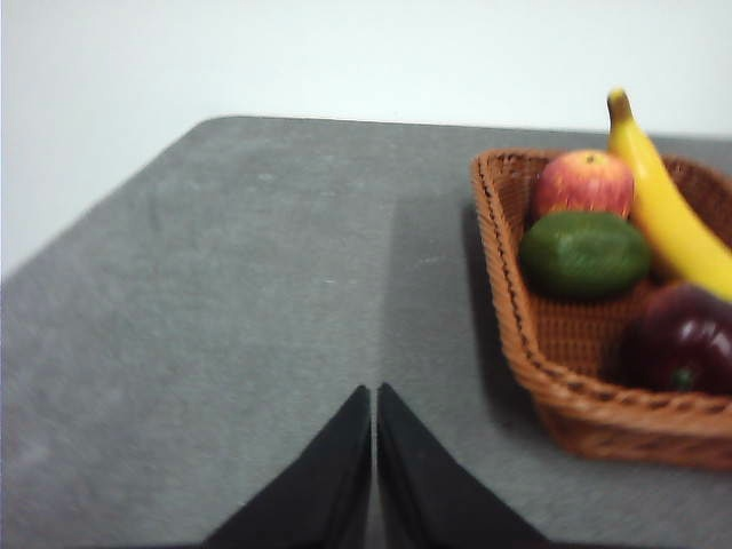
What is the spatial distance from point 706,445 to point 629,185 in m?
0.202

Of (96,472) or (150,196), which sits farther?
(150,196)

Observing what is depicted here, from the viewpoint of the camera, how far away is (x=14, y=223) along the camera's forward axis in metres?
0.791

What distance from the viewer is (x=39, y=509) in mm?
219

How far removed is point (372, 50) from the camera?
66.5cm

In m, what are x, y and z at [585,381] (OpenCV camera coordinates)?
(0.083, 0.042, 0.205)

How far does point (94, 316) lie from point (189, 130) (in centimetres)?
40.0

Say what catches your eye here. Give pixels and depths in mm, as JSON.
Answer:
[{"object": "plum", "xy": [685, 340], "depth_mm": 238}, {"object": "brown wicker basket", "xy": [595, 406], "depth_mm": 201}, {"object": "flat dark green fruit", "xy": [585, 254], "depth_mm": 317}]

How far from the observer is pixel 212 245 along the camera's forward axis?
1.350 feet

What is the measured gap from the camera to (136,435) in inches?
9.99

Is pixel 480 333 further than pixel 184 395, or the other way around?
pixel 480 333

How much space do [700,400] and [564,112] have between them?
577 mm

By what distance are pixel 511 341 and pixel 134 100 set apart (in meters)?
0.669

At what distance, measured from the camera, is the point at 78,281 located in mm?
363

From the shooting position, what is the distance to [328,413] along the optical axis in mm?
269

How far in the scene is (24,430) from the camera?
254mm

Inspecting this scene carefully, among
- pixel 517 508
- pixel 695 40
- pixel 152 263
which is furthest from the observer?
pixel 695 40

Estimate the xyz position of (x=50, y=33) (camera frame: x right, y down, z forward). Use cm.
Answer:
(-41.5, -31.0, 66.6)
